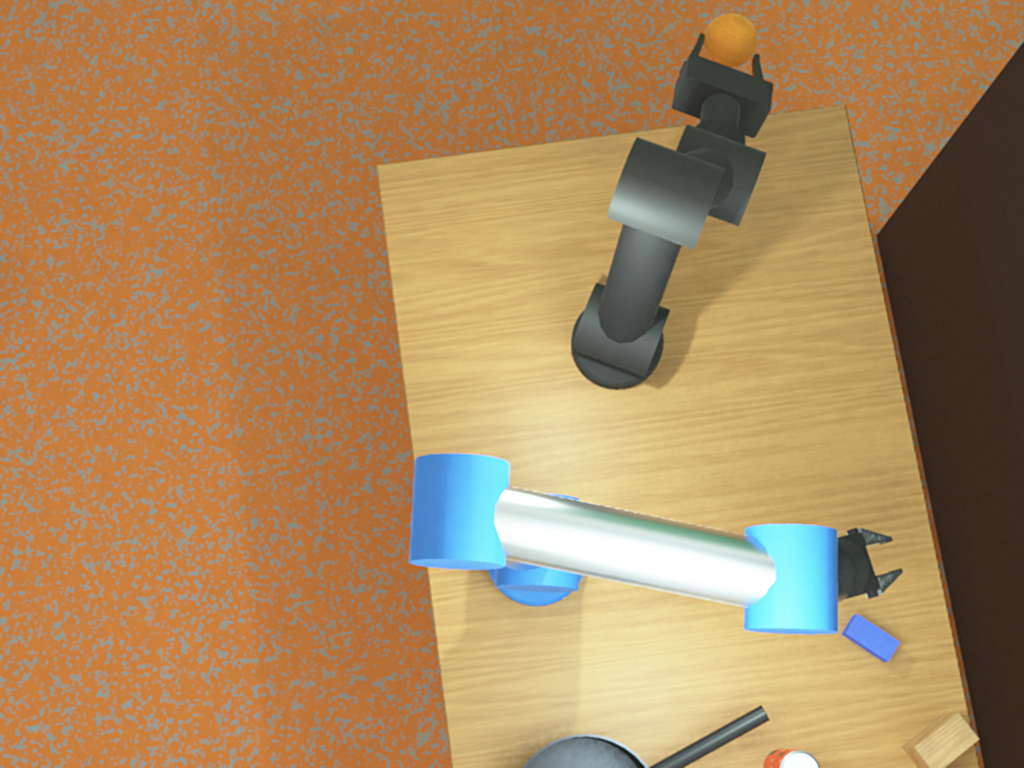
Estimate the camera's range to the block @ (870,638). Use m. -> 2.03
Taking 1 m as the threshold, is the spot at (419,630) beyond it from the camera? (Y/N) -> Y
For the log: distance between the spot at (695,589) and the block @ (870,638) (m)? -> 0.46
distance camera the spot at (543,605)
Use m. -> 2.05
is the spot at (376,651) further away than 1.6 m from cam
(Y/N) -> Y
